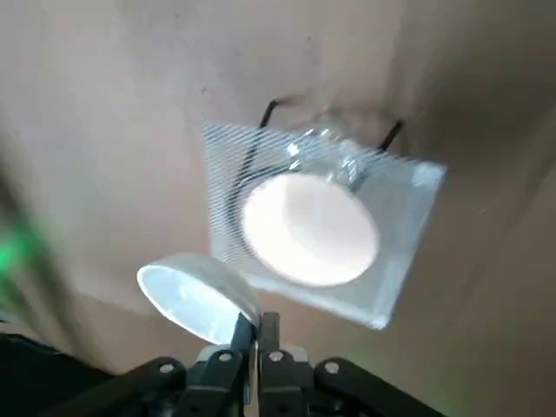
Q1. How much is the width of the crucible?
1) 3.2 inches
2) 1.6 inches
A1. 1

Q2. i need the depth for the crucible
1) 12.7 inches
2) 7.9 inches
3) 4.9 inches
A2. 2

Q3. how far away is the thin white lid from the camera in this shot
1) 6.6 inches
2) 3.7 inches
A3. 1

